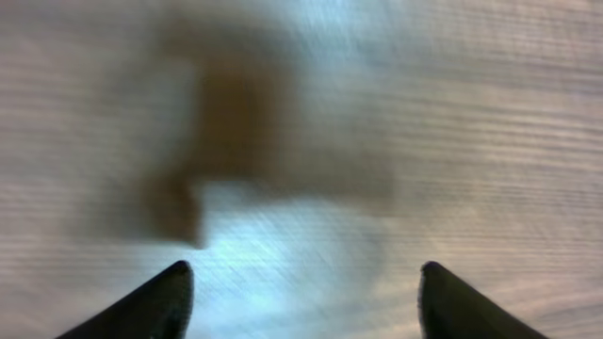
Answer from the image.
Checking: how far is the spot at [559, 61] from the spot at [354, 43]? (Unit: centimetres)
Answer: 7.3cm
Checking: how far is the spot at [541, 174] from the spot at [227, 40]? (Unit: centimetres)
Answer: 12.4cm
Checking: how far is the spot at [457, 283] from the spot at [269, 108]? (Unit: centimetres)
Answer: 7.1cm
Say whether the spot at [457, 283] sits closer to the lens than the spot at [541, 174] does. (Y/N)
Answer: Y
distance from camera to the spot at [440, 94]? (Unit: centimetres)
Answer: 10.1cm
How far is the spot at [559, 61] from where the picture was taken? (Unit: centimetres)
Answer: 10.3cm
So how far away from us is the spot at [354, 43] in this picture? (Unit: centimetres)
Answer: 9.1cm
